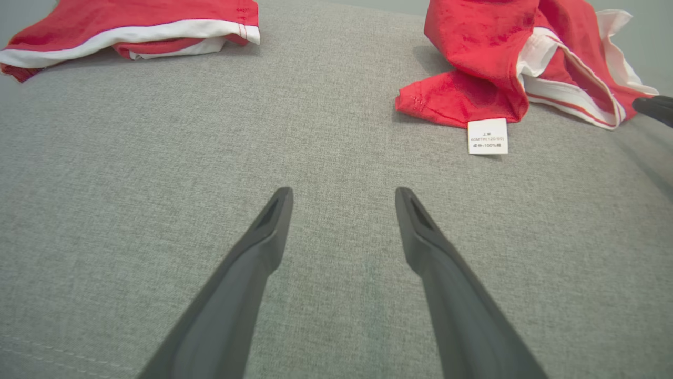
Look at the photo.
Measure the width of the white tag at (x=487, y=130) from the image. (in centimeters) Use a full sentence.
Edge to edge, the white tag at (x=487, y=130) spans 2.7 cm.
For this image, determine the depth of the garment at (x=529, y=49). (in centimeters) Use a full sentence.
The garment at (x=529, y=49) lies at roughly 19.3 cm from the camera.
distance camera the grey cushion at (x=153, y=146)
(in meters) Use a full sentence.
The depth of the grey cushion at (x=153, y=146) is 0.164 m.
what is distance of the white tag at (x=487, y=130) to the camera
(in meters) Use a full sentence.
From where the picture was taken, the white tag at (x=487, y=130) is about 0.185 m away.
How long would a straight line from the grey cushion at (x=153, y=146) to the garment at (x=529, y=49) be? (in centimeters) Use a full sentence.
The direct distance between the grey cushion at (x=153, y=146) and the garment at (x=529, y=49) works out to 28.1 cm.
